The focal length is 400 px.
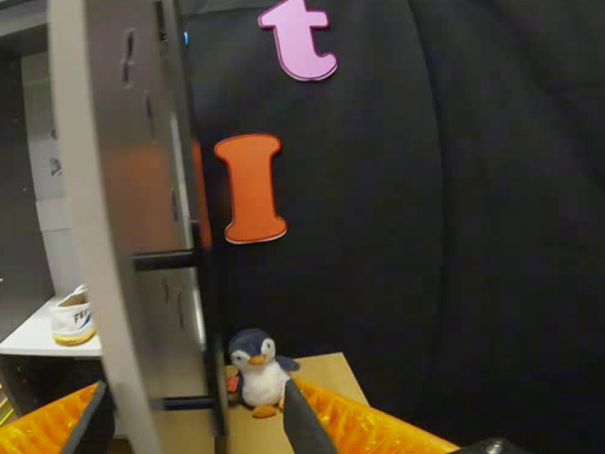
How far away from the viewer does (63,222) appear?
67.6 cm

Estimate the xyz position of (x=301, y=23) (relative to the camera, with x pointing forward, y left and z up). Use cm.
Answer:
(86.9, -2.8, 56.8)

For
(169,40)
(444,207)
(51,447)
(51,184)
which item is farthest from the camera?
(444,207)

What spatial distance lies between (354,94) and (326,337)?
0.710 meters

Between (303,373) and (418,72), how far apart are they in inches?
34.95

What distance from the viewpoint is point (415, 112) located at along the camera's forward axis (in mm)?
950

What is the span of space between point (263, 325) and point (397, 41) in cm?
90.6

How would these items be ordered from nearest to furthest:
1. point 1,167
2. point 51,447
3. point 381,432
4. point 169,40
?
point 51,447 → point 381,432 → point 169,40 → point 1,167

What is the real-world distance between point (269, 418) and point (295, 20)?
3.361 ft

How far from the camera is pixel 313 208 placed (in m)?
0.956

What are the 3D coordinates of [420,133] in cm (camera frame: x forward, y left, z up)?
(96.0, -30.9, 26.3)

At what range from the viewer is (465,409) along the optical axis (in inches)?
40.19

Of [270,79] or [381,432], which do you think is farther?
[270,79]

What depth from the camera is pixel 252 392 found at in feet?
2.365

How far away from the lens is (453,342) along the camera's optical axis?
1053mm

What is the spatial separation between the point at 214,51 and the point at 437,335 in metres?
1.056

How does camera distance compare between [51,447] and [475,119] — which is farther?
[475,119]

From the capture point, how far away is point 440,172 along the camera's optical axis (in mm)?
986

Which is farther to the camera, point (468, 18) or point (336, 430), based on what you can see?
point (468, 18)

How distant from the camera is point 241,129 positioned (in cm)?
89.1

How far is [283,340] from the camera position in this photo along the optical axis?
1013 mm

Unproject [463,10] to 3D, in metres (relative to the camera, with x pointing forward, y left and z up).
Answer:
(0.807, -0.450, 0.601)

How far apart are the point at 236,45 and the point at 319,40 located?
0.205 m
